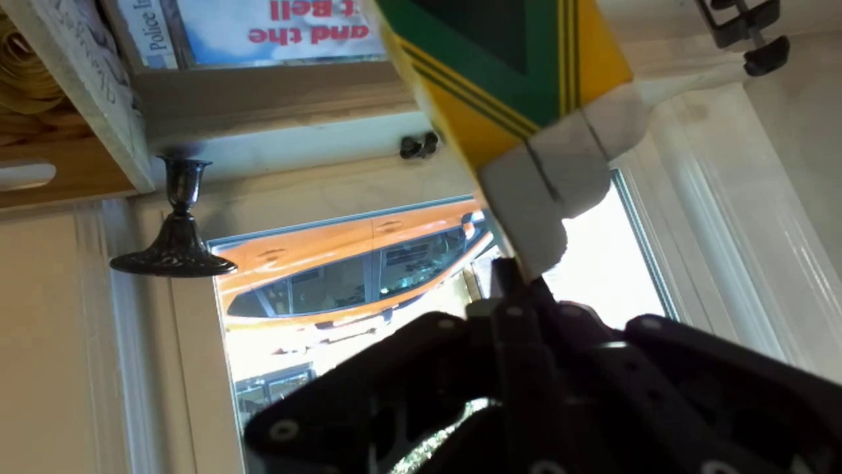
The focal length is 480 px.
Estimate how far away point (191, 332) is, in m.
0.42
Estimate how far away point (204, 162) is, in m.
0.40
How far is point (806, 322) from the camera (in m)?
0.52
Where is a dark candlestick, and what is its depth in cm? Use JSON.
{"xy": [174, 228], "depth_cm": 38.7}
